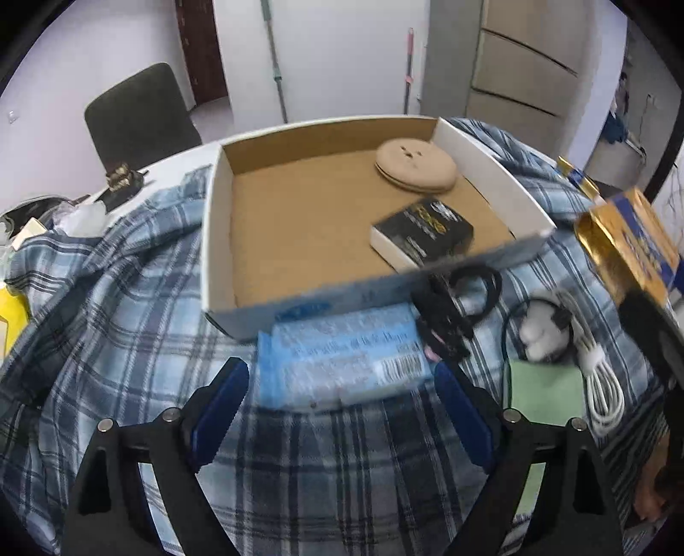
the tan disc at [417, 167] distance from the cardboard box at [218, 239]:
181 millimetres
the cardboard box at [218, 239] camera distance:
155 millimetres
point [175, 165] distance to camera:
286 millimetres
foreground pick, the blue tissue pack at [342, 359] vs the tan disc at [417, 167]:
the blue tissue pack
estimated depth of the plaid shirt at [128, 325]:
150 millimetres
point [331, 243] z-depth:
185 millimetres
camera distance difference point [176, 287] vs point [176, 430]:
110 millimetres
